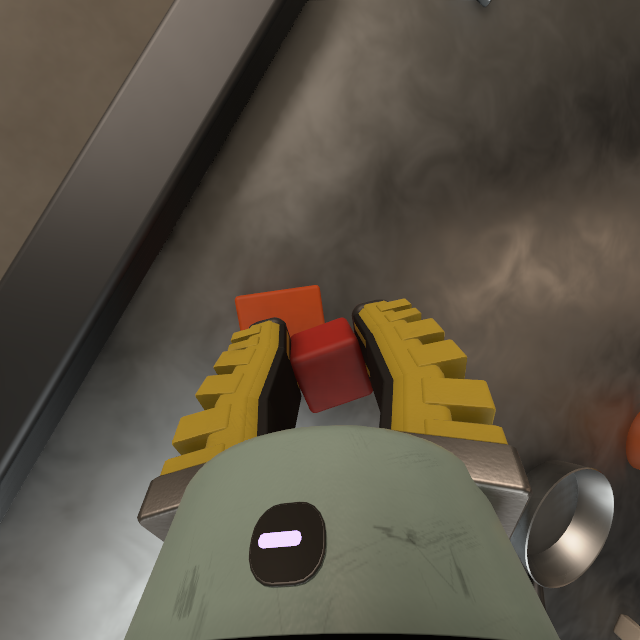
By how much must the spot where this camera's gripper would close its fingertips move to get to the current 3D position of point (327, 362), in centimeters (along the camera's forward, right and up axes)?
(-0.8, 0.0, -0.4)

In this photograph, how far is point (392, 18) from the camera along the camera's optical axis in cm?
22.7

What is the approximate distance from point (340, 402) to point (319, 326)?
0.127 feet

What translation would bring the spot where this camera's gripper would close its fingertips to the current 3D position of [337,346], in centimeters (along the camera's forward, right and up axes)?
(-1.0, 0.5, 0.3)

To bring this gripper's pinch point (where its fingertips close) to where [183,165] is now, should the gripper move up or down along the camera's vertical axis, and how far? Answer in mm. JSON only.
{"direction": "up", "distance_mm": 113}

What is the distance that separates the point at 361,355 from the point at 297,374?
0.096ft

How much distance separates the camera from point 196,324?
20.7 cm

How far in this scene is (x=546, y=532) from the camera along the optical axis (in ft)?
1.152

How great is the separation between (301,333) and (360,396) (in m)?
0.042

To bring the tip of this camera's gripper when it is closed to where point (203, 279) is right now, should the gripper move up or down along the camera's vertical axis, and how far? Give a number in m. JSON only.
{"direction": "up", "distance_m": 0.047}

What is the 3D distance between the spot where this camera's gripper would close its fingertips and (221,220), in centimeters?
15.3

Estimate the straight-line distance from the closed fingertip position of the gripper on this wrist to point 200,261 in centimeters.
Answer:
14.5

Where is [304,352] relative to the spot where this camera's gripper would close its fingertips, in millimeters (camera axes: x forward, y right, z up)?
(-8, -10, 0)

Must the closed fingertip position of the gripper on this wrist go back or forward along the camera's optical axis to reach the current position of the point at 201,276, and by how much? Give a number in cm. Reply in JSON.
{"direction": "forward", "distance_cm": 8.7}

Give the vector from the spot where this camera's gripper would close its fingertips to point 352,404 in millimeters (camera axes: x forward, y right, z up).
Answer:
(136, 30, -71)

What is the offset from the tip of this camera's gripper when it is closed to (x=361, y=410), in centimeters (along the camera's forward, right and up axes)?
(13.9, 4.0, -7.8)

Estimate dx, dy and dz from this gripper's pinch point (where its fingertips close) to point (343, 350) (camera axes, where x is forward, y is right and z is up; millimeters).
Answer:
(-10, 7, 1)

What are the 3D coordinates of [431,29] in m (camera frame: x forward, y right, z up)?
(0.239, 0.106, 0.275)

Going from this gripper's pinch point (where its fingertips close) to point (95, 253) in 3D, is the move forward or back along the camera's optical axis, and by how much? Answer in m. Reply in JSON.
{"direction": "forward", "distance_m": 0.033}

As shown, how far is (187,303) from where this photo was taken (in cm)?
20.3
